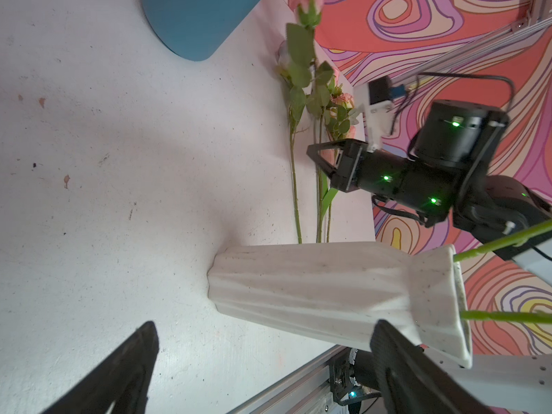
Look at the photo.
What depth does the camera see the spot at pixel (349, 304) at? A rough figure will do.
Approx. 167 mm.
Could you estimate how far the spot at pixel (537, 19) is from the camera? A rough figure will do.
Approx. 603 mm.
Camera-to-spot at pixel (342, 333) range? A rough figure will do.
Approx. 175 mm.
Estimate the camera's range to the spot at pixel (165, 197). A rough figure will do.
Approx. 252 mm.
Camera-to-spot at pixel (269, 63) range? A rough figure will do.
Approx. 445 mm.
